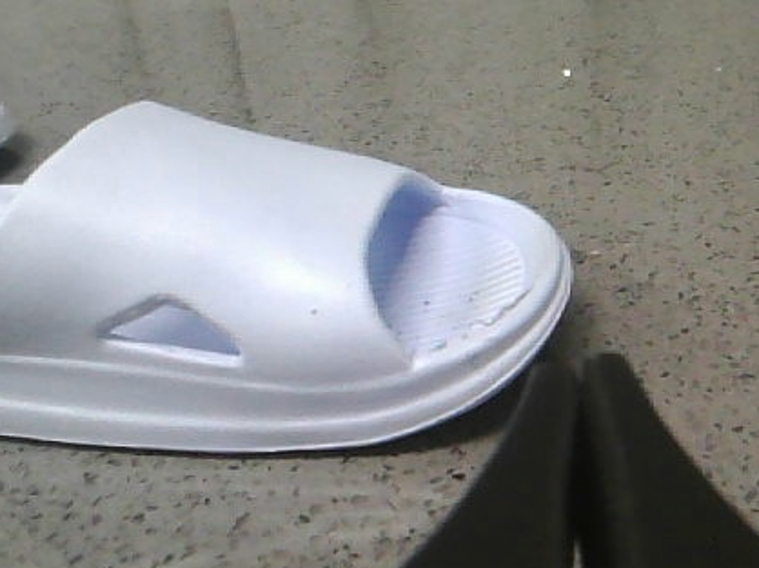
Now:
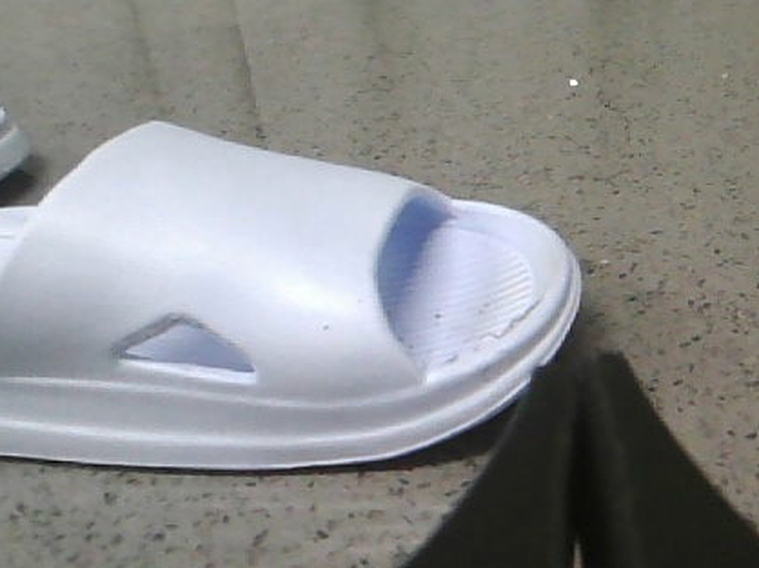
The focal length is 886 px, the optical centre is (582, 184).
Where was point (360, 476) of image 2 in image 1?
[344, 461]
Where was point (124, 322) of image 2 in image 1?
[108, 301]
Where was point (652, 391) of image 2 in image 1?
[643, 384]
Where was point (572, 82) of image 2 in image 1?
[566, 72]
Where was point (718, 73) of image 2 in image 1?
[711, 67]
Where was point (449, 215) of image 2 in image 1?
[440, 202]
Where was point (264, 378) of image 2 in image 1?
[249, 361]
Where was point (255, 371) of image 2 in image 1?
[240, 353]
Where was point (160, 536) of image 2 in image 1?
[140, 517]
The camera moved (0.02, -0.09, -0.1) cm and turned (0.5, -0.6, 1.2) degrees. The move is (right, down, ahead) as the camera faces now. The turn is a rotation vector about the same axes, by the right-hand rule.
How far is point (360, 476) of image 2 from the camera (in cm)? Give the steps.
Match in image 1: (344, 461)
Lens distortion: small
Without the rotation = (344, 461) rotated by (-0.5, 0.6, -1.2) degrees = (359, 474)
Shift in y = 474 - 476 = -2 px, too small to triangulate
Depth by eye ≈ 20.7 cm
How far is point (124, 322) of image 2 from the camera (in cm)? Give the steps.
Match in image 1: (108, 301)
Lens distortion: small
Without the rotation = (108, 301) rotated by (-0.5, 0.6, -1.2) degrees = (122, 318)
Shift in y = 318 - 322 = -4 px, too small to triangulate
Depth by eye ≈ 19.8 cm
